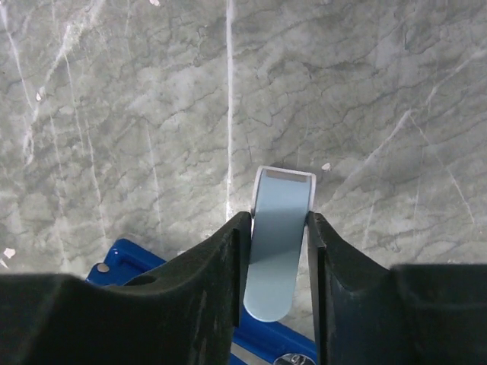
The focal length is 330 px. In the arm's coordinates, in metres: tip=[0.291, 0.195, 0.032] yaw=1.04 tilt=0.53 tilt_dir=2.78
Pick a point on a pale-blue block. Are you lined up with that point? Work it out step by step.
Pale-blue block: at (283, 194)
Spot straight below the gripper: (279, 222)
Gap right in the picture: about 0.003 m
Gap up in the picture: about 0.015 m
Picture right, in the arm's axes = (cos(yaw), sin(yaw)) = (cos(1.04), sin(1.04)) = (0.506, 0.862)
Picture up, in the arm's axes = (-sin(yaw), cos(yaw)) = (-0.862, 0.506)
Move = gap right * picture right + gap up * picture up = 0.003 * (0.506, 0.862) + 0.015 * (-0.862, 0.506) = (-0.011, 0.010) m
Goal = tip + move = (0.291, 0.195) + (-0.011, 0.010) = (0.280, 0.205) m
Distance to move = sqrt((-0.011)^2 + 0.010^2) = 0.015 m
Lined up (within 0.02 m)? 0.015 < 0.02, so yes
